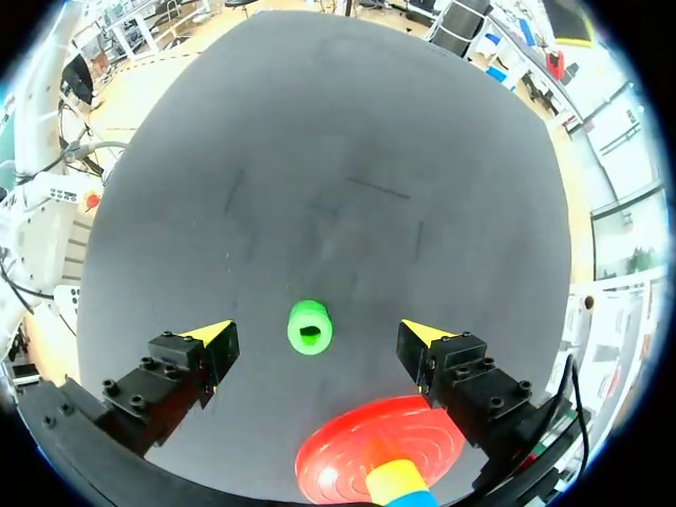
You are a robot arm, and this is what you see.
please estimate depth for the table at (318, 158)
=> Roughly 0.180 meters from the viewpoint.
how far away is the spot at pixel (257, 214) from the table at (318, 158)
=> It's about 0.070 meters.
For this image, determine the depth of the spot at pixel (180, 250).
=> 0.159 meters.
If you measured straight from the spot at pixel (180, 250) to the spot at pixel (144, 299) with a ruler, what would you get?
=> Close to 0.063 meters.
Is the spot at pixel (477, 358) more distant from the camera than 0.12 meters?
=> No
